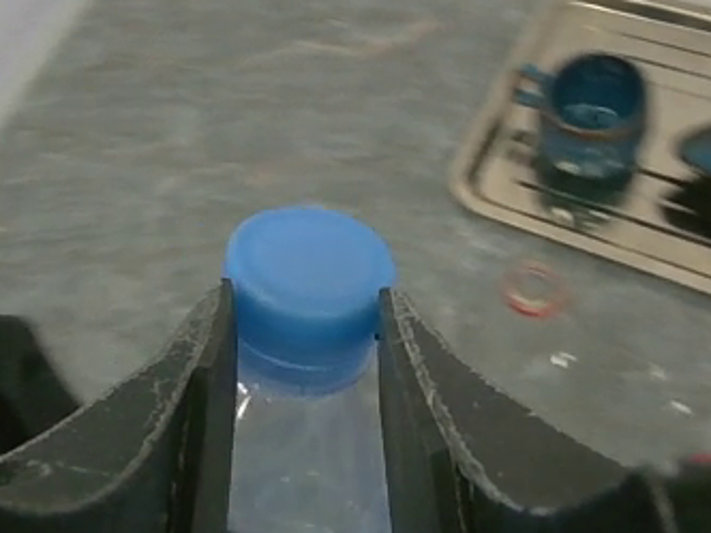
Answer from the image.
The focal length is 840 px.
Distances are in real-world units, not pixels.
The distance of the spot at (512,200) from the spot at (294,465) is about 49.2 centimeters.
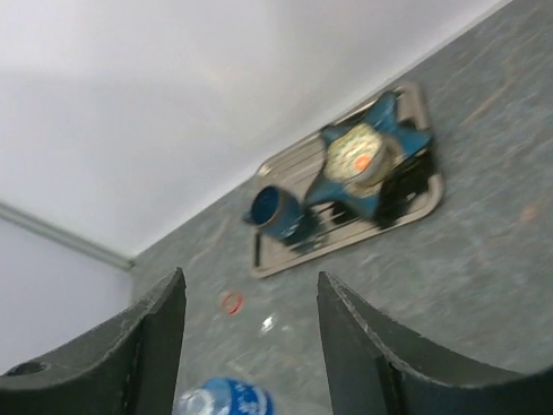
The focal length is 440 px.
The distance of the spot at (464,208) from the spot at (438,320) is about 14.4 centimeters.
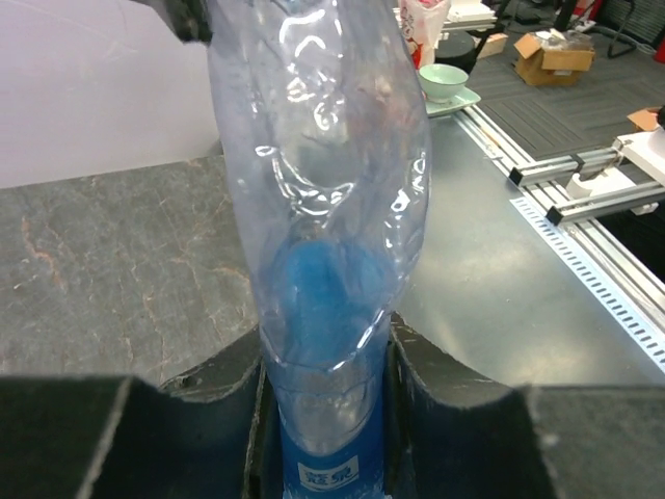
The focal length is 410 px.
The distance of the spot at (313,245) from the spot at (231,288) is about 52.9 centimeters.
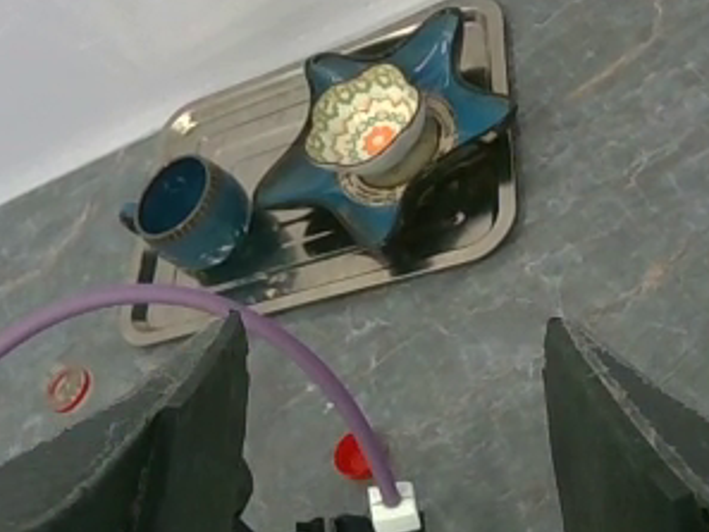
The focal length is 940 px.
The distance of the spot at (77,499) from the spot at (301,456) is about 56.0 centimeters.
